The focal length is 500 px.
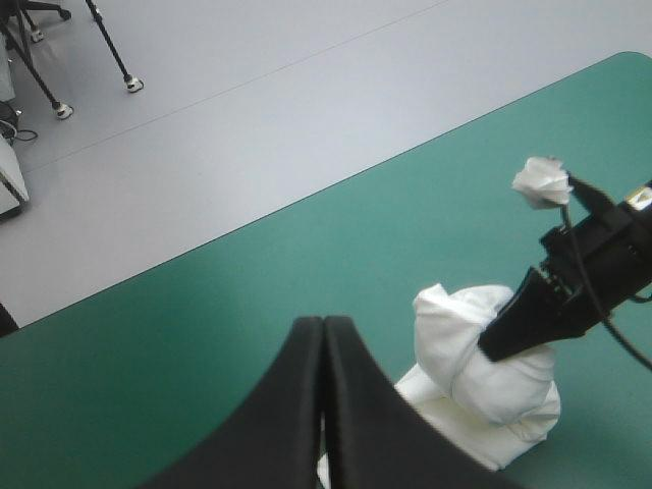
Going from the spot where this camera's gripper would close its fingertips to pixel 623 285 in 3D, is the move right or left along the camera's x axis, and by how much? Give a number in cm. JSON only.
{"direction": "right", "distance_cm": 20.5}

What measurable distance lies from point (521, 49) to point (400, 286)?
6.117 feet

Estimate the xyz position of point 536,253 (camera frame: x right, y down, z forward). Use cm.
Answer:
(26.4, 4.2, 62.6)

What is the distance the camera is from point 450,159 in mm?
753

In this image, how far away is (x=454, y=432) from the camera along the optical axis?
488 mm

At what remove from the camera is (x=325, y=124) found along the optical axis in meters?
2.065

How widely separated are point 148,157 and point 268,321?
175.2 cm

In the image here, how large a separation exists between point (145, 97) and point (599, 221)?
247.5cm

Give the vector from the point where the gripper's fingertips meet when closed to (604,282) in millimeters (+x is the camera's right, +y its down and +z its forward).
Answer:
(193, 12, 231)

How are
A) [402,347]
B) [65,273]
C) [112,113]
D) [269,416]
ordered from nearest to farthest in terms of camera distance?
[269,416] < [402,347] < [65,273] < [112,113]

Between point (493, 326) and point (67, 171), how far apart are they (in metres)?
2.246

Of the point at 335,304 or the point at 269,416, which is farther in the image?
the point at 335,304

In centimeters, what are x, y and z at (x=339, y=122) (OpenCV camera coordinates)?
(7.3, -39.6, 205.7)

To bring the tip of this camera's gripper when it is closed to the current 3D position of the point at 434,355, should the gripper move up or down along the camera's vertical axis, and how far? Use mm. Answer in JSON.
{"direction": "down", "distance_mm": 85}

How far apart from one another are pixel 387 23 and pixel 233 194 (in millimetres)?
1217

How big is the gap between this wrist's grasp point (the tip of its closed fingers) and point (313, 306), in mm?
514

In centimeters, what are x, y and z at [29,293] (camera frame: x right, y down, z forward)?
(-103.7, 26.4, 180.4)

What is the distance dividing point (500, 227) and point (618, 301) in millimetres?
309

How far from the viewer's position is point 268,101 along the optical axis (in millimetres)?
2251

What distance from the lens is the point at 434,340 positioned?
43.3 cm

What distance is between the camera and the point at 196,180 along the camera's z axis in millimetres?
2019

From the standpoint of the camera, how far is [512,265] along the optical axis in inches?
24.37

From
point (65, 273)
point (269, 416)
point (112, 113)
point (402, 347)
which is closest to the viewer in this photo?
point (269, 416)

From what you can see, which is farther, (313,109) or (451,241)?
(313,109)

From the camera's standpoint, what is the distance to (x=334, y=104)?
7.030 feet

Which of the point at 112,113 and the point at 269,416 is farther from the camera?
the point at 112,113

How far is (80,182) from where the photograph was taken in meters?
2.174
